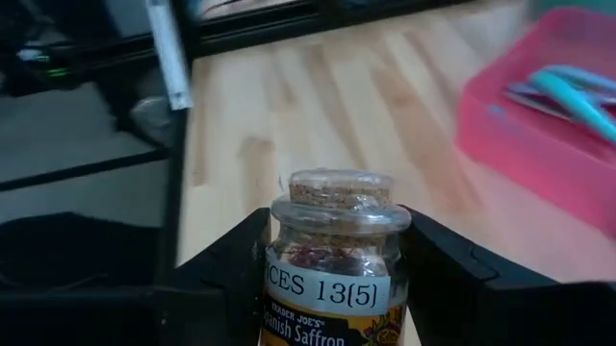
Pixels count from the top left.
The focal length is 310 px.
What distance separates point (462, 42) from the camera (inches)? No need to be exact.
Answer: About 16 in.
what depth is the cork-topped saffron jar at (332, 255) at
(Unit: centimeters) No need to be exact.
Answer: About 7 cm.
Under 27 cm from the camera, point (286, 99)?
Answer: Nope.
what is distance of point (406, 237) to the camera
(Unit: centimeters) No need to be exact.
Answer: About 9 cm.
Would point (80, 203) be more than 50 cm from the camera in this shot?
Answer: Nope.
